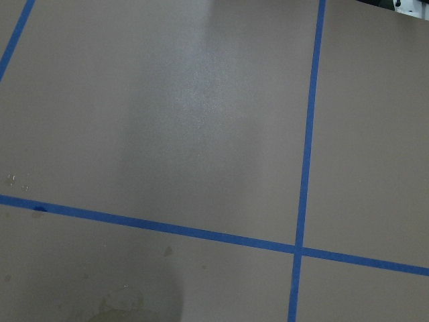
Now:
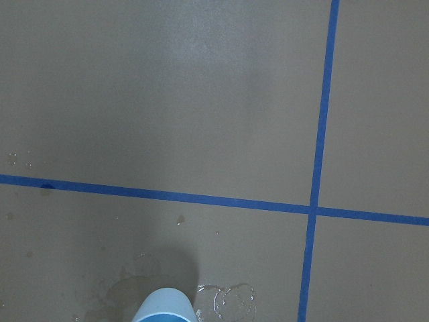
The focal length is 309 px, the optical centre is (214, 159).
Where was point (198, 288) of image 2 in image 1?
out of view
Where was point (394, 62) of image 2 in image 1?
[366, 121]
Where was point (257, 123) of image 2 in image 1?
[247, 164]
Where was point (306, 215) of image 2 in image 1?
[292, 255]
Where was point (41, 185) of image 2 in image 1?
[34, 207]
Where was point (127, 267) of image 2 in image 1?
[108, 299]
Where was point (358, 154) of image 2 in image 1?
[339, 199]
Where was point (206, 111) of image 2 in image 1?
[200, 149]
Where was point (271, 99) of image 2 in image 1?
[260, 144]
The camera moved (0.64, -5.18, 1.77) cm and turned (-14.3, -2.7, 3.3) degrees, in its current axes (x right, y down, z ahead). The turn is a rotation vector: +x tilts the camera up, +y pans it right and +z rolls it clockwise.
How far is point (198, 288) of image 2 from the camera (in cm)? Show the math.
Match in image 1: out of view, so can't triangulate
Depth ≈ 35.4 cm
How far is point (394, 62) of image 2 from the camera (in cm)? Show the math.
Match in image 1: (366, 121)
Lens distortion: small
With the camera's turn undone = (366, 121) rotated by (14.3, 2.7, -3.3) degrees = (391, 26)
Shift in y = 26 − 62 = -36 px
Pixels from centre = 26 − 159 = -133 px
Depth = (focal length × move down − pixels from centre × move ahead) ÷ shift = (309 × (-5.18) − (-133) × 1.77) ÷ (-36) = (-1600.62 − (-235.41)) ÷ (-36) = -1365.21 ÷ (-36) = 37.9 cm
